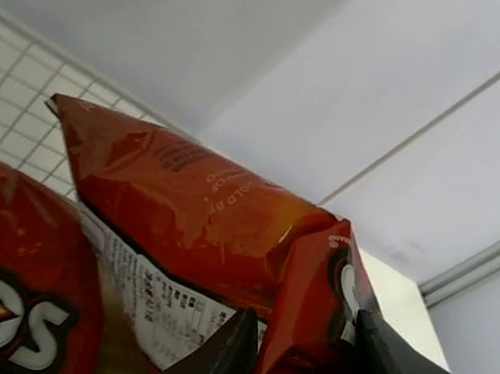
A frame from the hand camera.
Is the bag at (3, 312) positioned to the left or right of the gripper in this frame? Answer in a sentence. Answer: To line up with the bag at (3, 312), the gripper must shift left.
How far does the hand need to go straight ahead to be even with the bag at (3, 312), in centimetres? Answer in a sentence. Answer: The fingertips would come level with the bag at (3, 312) after a forward move of 0.9 cm.
